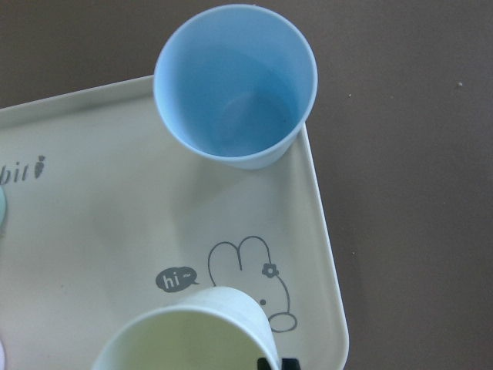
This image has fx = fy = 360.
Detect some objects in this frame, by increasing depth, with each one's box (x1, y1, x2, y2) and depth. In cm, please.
blue plastic cup: [153, 5, 317, 169]; 23.5 cm
white tray: [0, 76, 348, 370]; 25.2 cm

